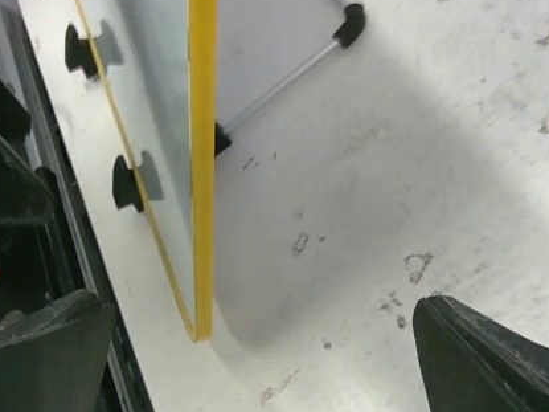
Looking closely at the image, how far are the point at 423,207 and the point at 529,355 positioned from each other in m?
0.161

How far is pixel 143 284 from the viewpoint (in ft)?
1.052

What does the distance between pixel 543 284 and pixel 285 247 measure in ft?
0.385

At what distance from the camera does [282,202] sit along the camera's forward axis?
0.294m

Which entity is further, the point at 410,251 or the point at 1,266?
the point at 1,266

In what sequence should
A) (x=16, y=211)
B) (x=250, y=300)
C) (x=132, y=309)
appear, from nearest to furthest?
(x=16, y=211) < (x=250, y=300) < (x=132, y=309)

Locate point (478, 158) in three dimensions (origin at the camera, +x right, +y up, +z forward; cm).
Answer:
(8.8, 2.0, 24.9)

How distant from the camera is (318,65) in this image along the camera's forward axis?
0.320 metres

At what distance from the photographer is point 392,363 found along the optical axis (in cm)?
23.1

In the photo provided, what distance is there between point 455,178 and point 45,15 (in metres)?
0.413

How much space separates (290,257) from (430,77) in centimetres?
11.0

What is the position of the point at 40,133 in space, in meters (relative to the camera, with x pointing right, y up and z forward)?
(-0.179, 0.055, 0.440)

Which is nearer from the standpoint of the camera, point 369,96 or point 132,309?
point 369,96

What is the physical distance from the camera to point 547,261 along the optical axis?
0.218 meters

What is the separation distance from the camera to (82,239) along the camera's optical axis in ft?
1.205

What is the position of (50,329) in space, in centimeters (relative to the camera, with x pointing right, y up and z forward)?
(-4.4, -2.4, 11.1)

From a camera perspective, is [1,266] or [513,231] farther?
[1,266]

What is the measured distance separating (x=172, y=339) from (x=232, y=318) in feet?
0.122

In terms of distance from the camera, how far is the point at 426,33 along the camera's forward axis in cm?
29.2

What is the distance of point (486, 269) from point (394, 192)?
0.056m

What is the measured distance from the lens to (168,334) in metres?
0.297

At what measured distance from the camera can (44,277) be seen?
356 millimetres

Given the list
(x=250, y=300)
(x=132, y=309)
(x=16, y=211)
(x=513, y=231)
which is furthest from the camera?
(x=132, y=309)
